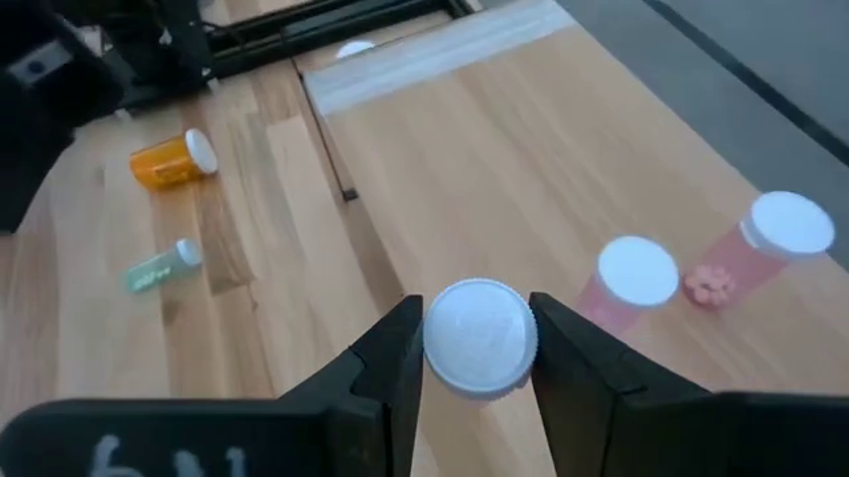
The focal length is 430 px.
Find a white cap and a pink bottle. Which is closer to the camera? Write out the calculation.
White cap: pixel (479, 319), depth ~ 9.7 cm
Pink bottle: pixel (783, 233), depth ~ 14.7 cm
Depths: 9.7 < 14.7
Closer to the camera: white cap
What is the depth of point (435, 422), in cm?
31.8
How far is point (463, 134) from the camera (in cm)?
26.0
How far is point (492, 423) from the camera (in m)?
0.316
